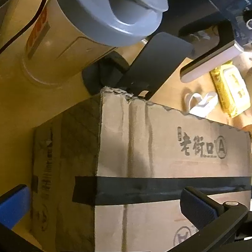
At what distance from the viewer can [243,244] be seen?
6.4 centimetres

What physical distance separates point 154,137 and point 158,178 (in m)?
0.027

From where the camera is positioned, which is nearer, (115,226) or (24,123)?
(115,226)

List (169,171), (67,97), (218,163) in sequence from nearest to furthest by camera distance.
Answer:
(169,171)
(218,163)
(67,97)

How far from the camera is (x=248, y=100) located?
486 millimetres

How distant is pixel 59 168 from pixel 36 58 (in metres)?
0.106

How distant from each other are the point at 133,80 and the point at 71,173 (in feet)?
0.462

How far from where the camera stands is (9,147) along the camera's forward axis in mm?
225

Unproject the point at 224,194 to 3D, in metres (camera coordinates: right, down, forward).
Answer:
(0.093, 0.062, 0.201)

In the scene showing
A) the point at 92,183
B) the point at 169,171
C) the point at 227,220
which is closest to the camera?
the point at 227,220

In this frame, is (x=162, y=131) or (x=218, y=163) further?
(x=218, y=163)

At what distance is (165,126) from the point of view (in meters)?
0.162

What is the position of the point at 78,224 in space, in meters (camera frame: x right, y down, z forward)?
(-0.028, 0.060, 0.133)

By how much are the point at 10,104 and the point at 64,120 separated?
0.105 meters

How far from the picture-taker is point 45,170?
189 mm

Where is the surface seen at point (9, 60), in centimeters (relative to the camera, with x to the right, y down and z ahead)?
(-13.0, -7.7, 23.7)

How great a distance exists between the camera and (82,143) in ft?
0.461

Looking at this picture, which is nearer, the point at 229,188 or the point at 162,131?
the point at 162,131

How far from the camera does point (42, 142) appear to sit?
207 mm

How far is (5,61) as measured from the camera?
23.5 centimetres

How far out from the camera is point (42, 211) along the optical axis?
18.8 centimetres

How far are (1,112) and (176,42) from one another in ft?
0.639
